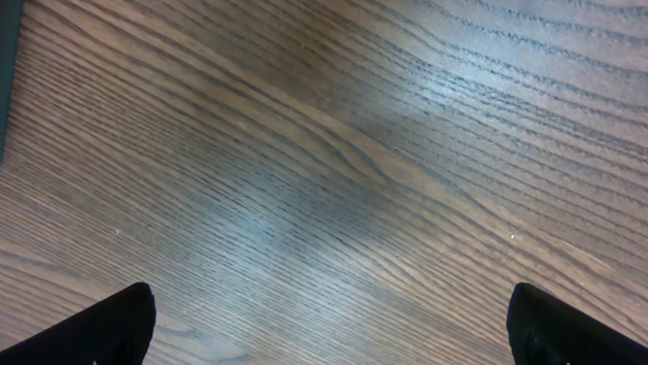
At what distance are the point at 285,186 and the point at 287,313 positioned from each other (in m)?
0.08

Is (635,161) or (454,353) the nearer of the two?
(635,161)

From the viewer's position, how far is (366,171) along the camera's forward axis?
0.546 ft

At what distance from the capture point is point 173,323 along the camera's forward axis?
0.698 ft

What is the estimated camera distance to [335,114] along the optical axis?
15.8 centimetres

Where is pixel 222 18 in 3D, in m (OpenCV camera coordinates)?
(-0.045, -0.073, 0.147)

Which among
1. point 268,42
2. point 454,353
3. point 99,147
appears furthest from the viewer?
point 454,353

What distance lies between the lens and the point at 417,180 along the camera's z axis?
0.17 metres

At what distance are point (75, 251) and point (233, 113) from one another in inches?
5.26

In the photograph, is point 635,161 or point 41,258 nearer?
point 635,161

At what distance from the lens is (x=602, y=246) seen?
6.69 inches

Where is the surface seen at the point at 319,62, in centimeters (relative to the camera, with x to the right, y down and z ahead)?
(-0.2, -5.4, 15.0)

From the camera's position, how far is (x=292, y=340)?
209mm

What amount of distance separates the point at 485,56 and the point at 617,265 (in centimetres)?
13.3

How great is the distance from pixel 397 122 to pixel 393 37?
3.7 centimetres

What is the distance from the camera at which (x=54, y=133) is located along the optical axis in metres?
0.17

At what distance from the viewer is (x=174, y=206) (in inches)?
7.18

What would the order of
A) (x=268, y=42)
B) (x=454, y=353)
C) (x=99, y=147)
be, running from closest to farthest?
(x=268, y=42) → (x=99, y=147) → (x=454, y=353)

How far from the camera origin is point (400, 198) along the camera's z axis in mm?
170

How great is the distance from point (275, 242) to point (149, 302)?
0.305ft

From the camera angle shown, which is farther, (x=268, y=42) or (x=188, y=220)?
(x=188, y=220)

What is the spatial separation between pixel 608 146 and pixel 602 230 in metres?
0.04

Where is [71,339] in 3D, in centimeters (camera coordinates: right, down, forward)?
(-5.1, 3.2, 6.7)
